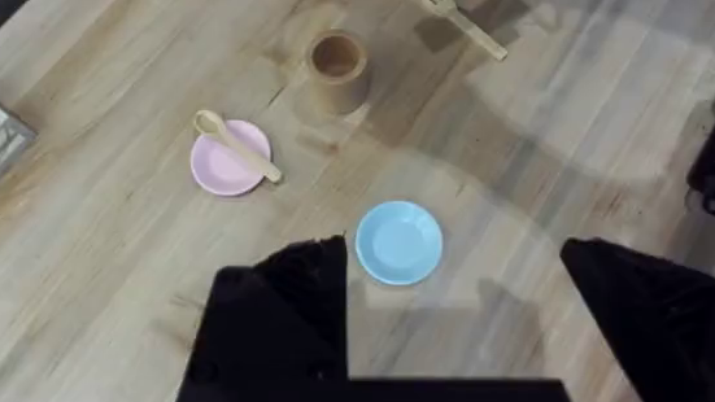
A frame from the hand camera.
[request] Which object has the greater depth, the surface at [506, 372] or the surface at [100, 59]?
A) the surface at [506, 372] B) the surface at [100, 59]
[reply] B
[request] Which object has the greater depth, the surface at [245, 29] or the blue plate at [399, 243]?
A) the surface at [245, 29] B) the blue plate at [399, 243]
[reply] A
[request] Which object has the greater depth, the surface at [352, 74] or the surface at [649, 34]?
A) the surface at [649, 34] B) the surface at [352, 74]
[reply] A
[request] Say the depth of the surface at [605, 398].
A) 40 cm B) 81 cm C) 167 cm
[reply] A
[request] What distance is the surface at [84, 276] from the camera at?
A) 12 cm B) 44 cm C) 23 cm
[reply] B
[request] The surface at [506, 372] to the blue plate at [399, 243], how far?
A) 9 cm B) 15 cm
[reply] B
